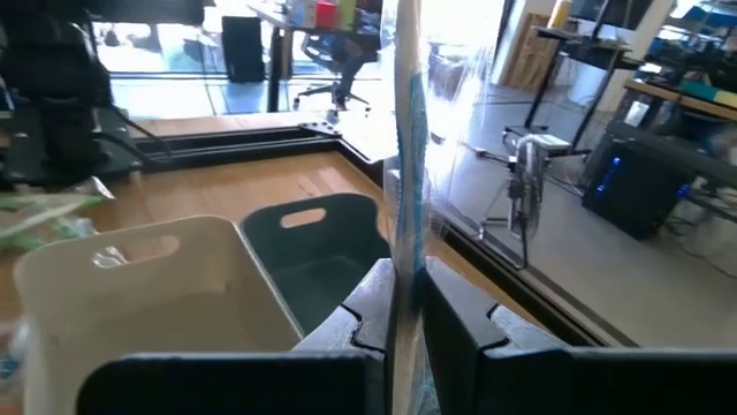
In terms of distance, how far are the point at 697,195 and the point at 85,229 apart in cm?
294.1

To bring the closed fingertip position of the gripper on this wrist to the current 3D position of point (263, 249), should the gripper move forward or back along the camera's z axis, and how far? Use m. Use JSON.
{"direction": "forward", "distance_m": 0.241}

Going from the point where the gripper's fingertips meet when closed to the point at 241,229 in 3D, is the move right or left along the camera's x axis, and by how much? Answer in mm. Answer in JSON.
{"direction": "left", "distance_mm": 124}

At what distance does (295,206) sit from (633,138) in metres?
2.663

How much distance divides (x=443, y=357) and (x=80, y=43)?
1.605 feet

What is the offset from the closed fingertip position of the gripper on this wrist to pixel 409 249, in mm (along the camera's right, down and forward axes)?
(-2, -8, -19)

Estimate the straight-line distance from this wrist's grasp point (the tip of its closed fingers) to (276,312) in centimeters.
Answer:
16.9

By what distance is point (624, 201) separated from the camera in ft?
7.829

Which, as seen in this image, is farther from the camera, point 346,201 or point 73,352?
point 346,201

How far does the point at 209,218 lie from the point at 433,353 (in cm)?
26.8

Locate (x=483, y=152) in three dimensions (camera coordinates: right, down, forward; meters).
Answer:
(0.841, -0.426, 2.921)

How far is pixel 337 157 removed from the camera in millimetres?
628

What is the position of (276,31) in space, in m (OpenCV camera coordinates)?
(-0.617, -1.094, 2.315)

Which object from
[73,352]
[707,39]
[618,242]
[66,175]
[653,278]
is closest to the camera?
[73,352]

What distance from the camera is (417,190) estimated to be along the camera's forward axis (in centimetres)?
8.8

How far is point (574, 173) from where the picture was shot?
9.768ft

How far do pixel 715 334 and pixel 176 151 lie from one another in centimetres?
230.8

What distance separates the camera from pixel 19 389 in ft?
0.775

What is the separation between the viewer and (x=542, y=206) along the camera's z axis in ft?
8.120

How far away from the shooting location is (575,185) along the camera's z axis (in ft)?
9.362

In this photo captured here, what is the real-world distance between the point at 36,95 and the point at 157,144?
13.7 centimetres

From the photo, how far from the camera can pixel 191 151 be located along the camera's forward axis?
525mm

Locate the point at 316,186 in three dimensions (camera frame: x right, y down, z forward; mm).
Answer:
(-85, -30, 536)

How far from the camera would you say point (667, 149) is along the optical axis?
7.170 feet

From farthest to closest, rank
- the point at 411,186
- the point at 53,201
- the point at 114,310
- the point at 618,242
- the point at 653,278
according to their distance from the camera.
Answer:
the point at 618,242, the point at 653,278, the point at 53,201, the point at 114,310, the point at 411,186

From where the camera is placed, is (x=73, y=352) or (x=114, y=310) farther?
(x=114, y=310)

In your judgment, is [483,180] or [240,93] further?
[240,93]
